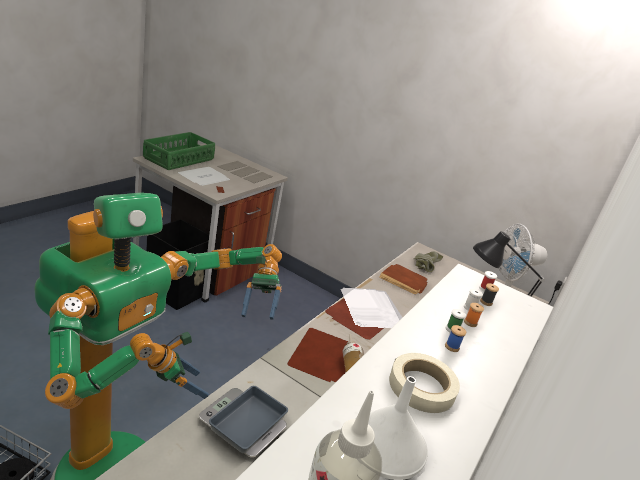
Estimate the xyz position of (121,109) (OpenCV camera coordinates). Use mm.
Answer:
(-1553, -1021, 4042)

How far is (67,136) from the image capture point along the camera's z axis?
12.315 ft

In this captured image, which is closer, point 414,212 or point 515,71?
point 515,71

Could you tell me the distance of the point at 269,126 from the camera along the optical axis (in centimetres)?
353.9

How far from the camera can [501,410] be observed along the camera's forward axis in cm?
85.0

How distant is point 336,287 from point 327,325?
1.552 metres

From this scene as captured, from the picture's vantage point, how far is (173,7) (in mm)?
3701

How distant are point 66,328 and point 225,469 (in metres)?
0.563

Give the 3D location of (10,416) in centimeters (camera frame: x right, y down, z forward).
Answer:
(-136.3, 77.7, 227.4)

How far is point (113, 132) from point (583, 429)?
4.423 m

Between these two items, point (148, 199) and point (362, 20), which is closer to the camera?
point (148, 199)

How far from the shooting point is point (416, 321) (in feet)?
3.374

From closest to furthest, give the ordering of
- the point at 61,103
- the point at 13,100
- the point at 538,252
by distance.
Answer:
the point at 538,252 → the point at 13,100 → the point at 61,103

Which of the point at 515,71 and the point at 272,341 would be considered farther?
the point at 272,341

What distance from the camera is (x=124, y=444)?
2.037 meters

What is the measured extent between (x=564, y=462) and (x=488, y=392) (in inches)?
35.03

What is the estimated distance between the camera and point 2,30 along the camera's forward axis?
3.109m

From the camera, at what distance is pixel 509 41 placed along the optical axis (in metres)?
2.568

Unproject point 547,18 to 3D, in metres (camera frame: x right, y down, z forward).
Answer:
(1.079, -1.050, 2.449)

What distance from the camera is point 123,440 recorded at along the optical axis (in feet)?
6.731

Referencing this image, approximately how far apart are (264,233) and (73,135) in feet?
5.333

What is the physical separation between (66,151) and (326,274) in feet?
6.936

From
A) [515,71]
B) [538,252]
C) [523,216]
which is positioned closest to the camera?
[538,252]
